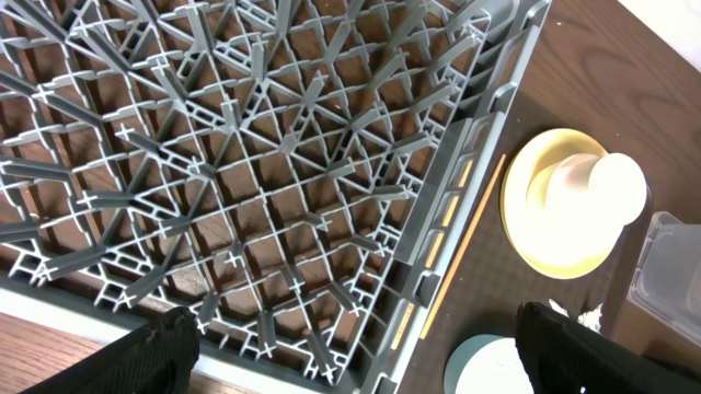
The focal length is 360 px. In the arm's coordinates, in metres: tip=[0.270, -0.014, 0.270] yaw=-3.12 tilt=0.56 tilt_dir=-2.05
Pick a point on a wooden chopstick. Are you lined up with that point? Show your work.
Wooden chopstick: at (497, 170)
Spot straight below the gripper: (272, 238)
Offset right in the image ~ 0.266 m
Offset up in the image ~ 0.078 m
Image right, in the arm's axes = (cos(yaw), sin(yaw)) = (cos(-3.12), sin(-3.12)) = (-1.000, -0.022)
Image up, in the arm's axes = (-sin(yaw), cos(yaw)) = (0.022, -1.000)
Move = offset right * image right + offset up * image up = 0.266 * (-1.000, -0.022) + 0.078 * (0.022, -1.000) = (-0.264, -0.084) m
New position = tip + move = (0.270, -0.014) + (-0.264, -0.084) = (0.006, -0.098) m
Distance to move = sqrt((-0.264)**2 + (-0.084)**2) = 0.277 m
Lined up (within 0.02 m)? 0.277 >= 0.02, so no
